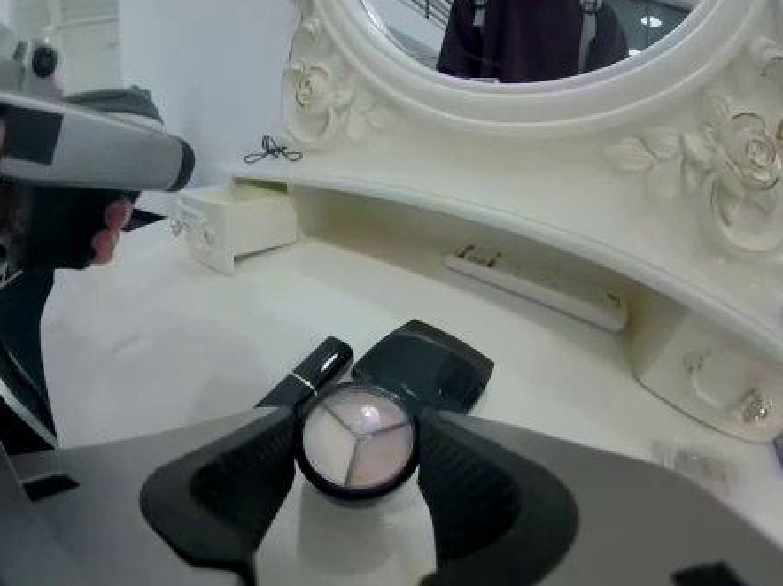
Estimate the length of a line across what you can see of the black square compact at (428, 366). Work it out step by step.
True span ≈ 6.9 cm
Edge pixels: (375, 345), (485, 390)
Span in pixels = sqrt((485 - 375)^2 + (390 - 345)^2) = 119 px
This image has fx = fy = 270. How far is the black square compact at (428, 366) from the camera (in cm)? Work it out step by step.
Distance from the camera = focal length * true span / span in pixels = 270 * 6.9 / 119 = 15.7 cm
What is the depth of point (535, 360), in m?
0.175
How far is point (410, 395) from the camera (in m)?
0.136
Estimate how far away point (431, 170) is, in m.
0.303
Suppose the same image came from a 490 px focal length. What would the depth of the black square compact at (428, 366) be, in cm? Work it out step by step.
Distance from the camera = focal length * true span / span in pixels = 490 * 6.9 / 119 = 28.4 cm
